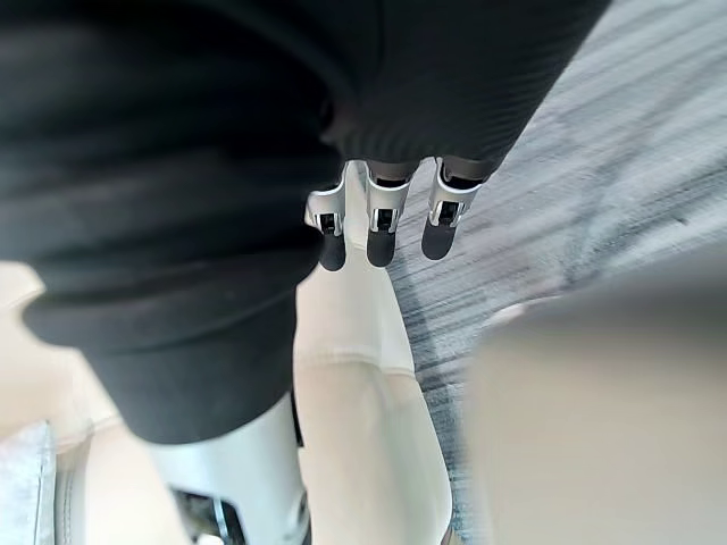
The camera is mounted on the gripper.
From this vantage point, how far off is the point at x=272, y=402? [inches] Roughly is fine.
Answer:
3 in
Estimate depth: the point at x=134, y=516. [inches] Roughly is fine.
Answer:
11 in
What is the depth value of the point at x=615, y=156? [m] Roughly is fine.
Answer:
0.54 m
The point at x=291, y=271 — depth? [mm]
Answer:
61 mm
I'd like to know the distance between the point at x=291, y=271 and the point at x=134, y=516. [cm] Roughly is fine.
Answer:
35 cm
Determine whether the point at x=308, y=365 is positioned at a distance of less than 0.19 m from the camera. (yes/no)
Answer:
no
